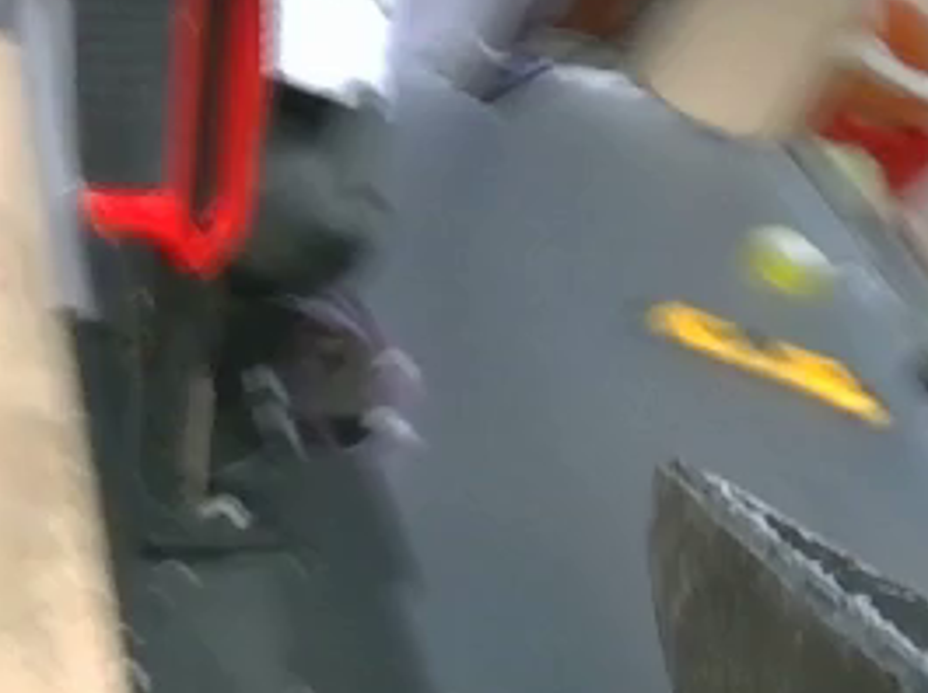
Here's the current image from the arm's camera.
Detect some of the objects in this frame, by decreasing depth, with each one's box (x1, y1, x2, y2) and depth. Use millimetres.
yellow-green ball: [746, 224, 837, 298]; 831 mm
yellow tool: [651, 301, 889, 427]; 755 mm

